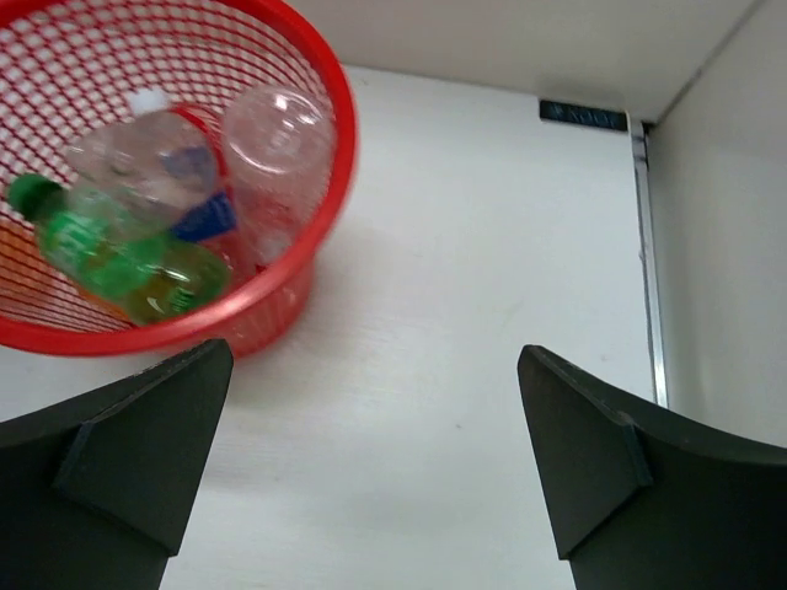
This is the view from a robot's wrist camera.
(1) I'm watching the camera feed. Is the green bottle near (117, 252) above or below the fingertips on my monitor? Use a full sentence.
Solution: In the frame, the green bottle near (117, 252) is above the fingertips.
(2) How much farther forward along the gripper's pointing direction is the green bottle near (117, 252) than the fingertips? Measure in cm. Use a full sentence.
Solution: The gripper's remaining advance to be level with the green bottle near (117, 252) is 11.2 cm.
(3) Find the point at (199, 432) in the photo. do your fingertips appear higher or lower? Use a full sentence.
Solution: In the photo, the fingertips appear higher than the point at (199, 432).
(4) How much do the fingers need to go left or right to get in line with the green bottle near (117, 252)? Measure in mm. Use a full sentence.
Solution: The lateral shift required before the jaws line up with the green bottle near (117, 252) is 153 mm left.
